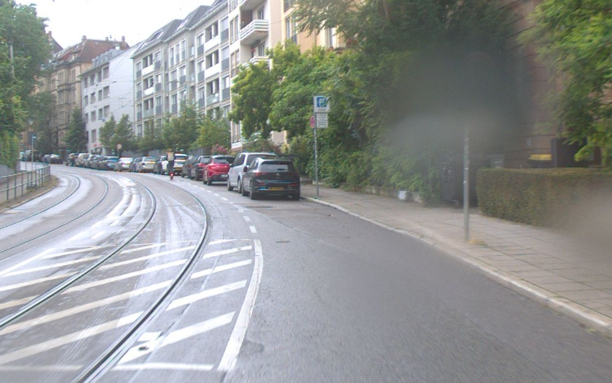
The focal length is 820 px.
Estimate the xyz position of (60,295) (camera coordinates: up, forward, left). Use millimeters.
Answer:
(-1252, 10839, 3100)

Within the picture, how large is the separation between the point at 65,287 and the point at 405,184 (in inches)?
602

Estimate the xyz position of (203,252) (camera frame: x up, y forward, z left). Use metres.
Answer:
(-1.01, 14.63, 1.77)

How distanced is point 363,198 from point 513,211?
14.5m

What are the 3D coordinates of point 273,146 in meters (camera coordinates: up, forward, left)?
(2.75, 53.22, 2.09)

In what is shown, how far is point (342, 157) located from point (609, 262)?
23.2 metres

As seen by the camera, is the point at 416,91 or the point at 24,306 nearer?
the point at 24,306

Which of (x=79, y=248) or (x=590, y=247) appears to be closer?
(x=590, y=247)

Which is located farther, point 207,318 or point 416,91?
point 416,91

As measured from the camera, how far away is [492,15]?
22721 mm

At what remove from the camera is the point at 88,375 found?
6.62 metres

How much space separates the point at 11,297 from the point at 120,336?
3411mm

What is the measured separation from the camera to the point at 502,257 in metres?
12.6

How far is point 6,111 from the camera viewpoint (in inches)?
1885

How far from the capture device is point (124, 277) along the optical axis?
39.4ft

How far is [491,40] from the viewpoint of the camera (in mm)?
22928

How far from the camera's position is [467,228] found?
17.2 meters

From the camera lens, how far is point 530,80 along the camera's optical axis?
2434 centimetres

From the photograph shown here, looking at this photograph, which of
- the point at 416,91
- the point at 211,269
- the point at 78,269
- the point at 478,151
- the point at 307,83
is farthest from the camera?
the point at 307,83

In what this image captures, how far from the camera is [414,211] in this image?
23674 mm

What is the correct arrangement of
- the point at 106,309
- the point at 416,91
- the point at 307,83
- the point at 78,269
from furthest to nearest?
1. the point at 307,83
2. the point at 416,91
3. the point at 78,269
4. the point at 106,309

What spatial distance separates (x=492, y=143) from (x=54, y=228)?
14006mm

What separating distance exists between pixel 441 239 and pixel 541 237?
1.85 metres
